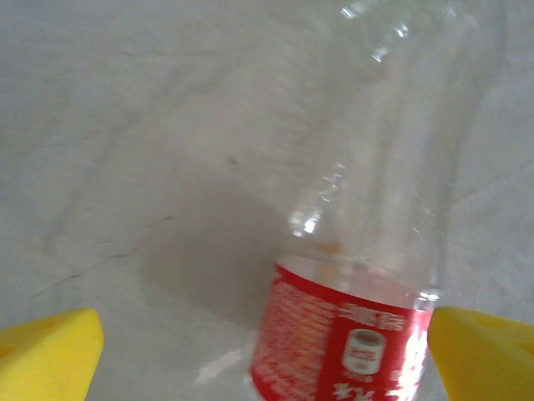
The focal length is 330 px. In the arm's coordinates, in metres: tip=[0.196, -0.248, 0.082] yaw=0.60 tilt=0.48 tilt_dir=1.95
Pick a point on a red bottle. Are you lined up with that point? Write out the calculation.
Red bottle: pixel (342, 334)
Going straight down, the gripper lands at: (249, 279)
Gap right in the image ~ 0.024 m
Gap up in the image ~ -0.006 m
Image right, in the arm's axes = (cos(yaw), sin(yaw)) = (cos(0.60), sin(0.60)) = (0.825, 0.565)
Image up, in the arm's axes = (-sin(yaw), cos(yaw)) = (-0.565, 0.825)
Move = gap right * image right + gap up * image up = 0.024 * (0.825, 0.565) + (-0.006) * (-0.565, 0.825) = (0.023, 0.009) m
Target = tip + move = (0.196, -0.248) + (0.023, 0.009) = (0.219, -0.239) m
Distance to move = sqrt(0.023**2 + 0.009**2) = 0.025 m
Lined up (within 0.02 m)? 0.025 >= 0.02, so no
